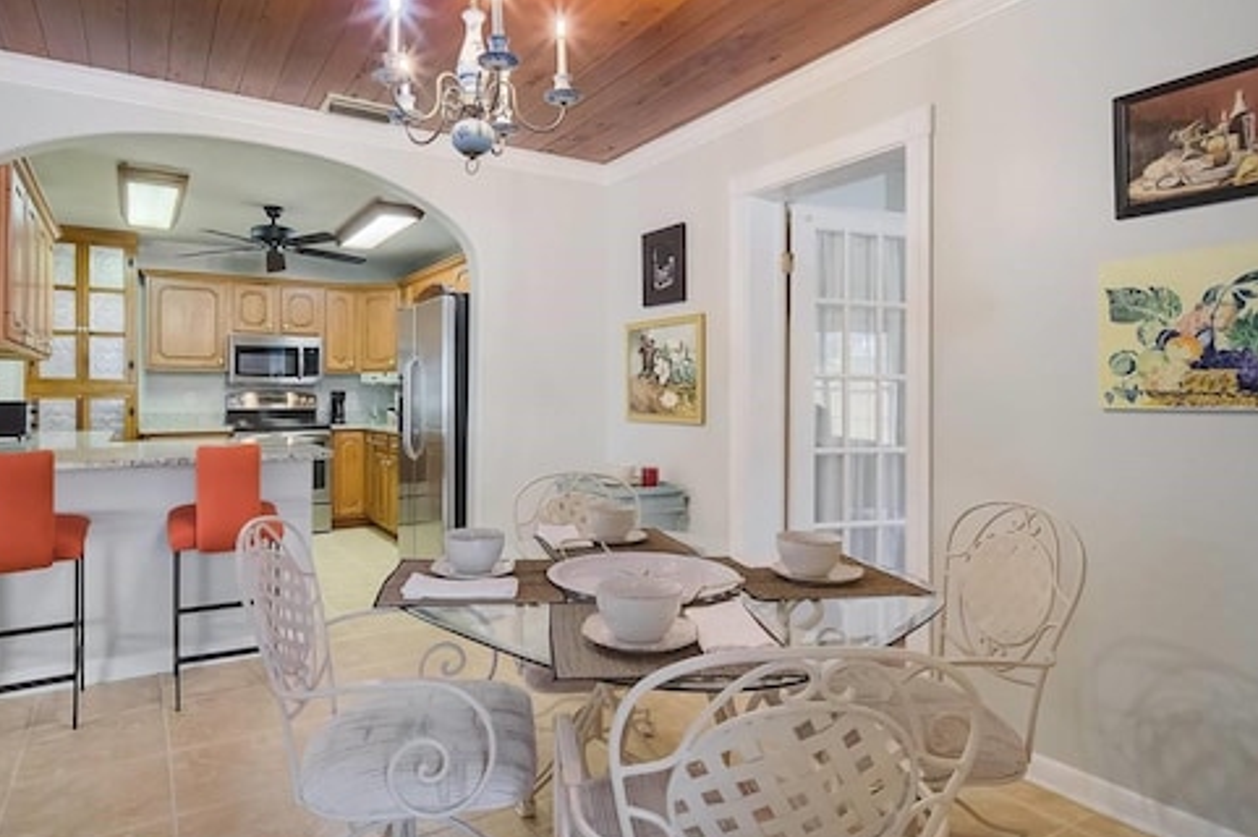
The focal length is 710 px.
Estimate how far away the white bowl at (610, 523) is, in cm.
204.9
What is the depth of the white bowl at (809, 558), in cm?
172.6
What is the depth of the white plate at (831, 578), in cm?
175.2
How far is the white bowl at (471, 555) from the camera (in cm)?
177.5
